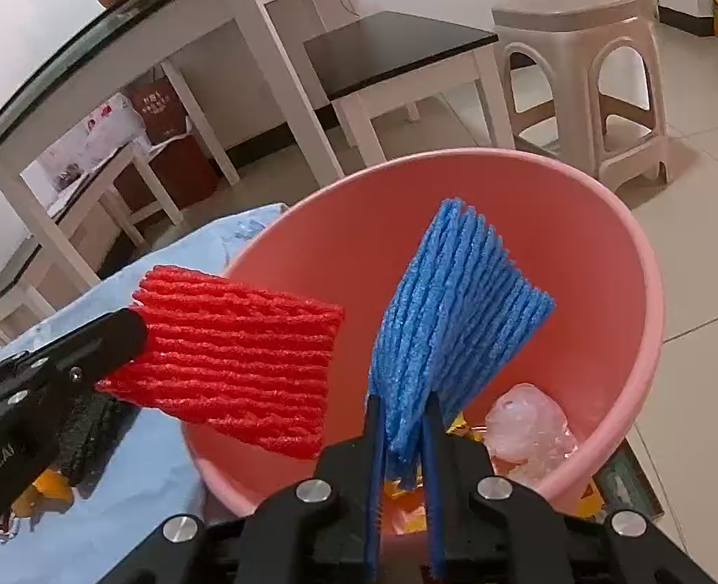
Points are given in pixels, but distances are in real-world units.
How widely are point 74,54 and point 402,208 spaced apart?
1.890 feet

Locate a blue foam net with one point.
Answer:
(455, 314)

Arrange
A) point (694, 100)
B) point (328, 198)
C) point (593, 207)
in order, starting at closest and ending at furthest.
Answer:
point (593, 207)
point (328, 198)
point (694, 100)

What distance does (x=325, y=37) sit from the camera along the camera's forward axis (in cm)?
121.6

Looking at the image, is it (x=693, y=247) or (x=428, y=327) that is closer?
(x=428, y=327)

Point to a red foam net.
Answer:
(237, 356)

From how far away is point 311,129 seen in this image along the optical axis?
650 millimetres

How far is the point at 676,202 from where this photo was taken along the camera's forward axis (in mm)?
793

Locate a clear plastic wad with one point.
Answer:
[527, 427]

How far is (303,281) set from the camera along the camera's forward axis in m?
0.266

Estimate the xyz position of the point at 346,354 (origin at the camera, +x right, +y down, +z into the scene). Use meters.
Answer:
(-0.009, 0.043, 0.293)

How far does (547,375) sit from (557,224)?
4.85 inches

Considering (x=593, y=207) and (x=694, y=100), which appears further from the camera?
(x=694, y=100)

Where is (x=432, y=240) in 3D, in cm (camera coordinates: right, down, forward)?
(2.3, -1.7, 13.7)

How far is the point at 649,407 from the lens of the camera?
1.821 feet

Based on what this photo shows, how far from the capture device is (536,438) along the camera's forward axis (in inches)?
11.21

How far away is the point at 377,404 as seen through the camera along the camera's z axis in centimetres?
10.8

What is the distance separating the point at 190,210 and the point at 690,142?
1901 mm

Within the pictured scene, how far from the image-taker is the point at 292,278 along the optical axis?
0.860 ft

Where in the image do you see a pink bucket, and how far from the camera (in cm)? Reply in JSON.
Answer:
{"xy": [646, 271], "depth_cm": 13.0}

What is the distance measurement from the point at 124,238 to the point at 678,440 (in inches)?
80.93
